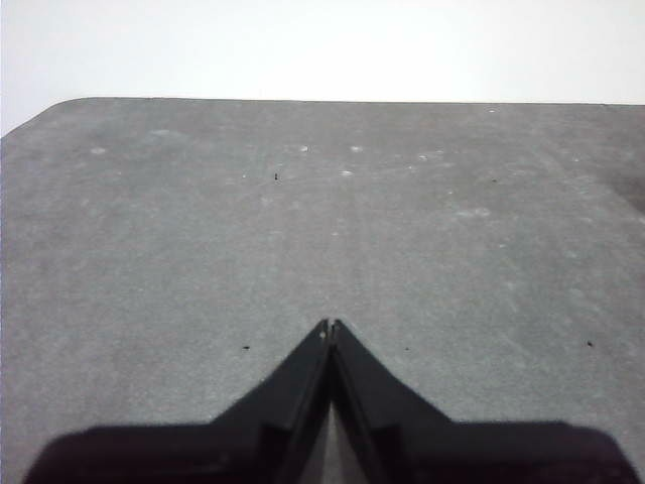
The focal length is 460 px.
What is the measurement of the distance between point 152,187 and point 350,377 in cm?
41.0

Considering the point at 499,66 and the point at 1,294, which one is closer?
the point at 1,294

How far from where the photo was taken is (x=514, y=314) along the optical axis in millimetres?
311

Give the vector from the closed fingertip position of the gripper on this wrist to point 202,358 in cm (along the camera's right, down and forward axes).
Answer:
(-7.6, 4.2, 13.9)

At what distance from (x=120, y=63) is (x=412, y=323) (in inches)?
23.71

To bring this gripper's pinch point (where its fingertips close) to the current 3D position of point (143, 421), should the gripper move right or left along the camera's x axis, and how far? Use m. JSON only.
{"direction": "left", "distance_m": 0.095}

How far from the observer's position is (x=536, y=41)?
66.8 cm

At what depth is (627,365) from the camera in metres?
0.274

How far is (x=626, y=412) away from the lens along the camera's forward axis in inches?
9.71

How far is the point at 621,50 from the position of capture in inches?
26.63

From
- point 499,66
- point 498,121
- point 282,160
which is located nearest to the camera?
point 282,160

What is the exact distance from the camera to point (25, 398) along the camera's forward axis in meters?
0.245

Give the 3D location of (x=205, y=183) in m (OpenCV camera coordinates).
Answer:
(-0.126, -0.060, 0.463)

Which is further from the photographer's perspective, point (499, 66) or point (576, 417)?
point (499, 66)

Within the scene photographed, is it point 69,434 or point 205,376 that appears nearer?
point 69,434

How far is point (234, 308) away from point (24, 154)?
14.51 inches

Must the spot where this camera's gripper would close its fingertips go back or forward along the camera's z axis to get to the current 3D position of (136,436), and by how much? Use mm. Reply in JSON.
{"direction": "back", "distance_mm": 77}

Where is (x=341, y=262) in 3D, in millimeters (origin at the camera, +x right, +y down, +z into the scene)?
(9, 16, 355)

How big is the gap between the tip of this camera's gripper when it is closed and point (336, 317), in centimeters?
17.3

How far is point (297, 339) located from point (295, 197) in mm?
189

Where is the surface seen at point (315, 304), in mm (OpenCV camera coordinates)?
(-10, 42, 314)

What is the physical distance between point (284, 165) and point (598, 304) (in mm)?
325

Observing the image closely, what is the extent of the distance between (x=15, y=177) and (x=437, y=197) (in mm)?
423

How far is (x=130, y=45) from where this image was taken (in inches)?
25.87

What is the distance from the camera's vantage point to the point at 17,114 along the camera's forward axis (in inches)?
27.64

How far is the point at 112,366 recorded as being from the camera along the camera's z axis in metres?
0.265

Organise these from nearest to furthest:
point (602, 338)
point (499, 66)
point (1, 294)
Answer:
1. point (602, 338)
2. point (1, 294)
3. point (499, 66)
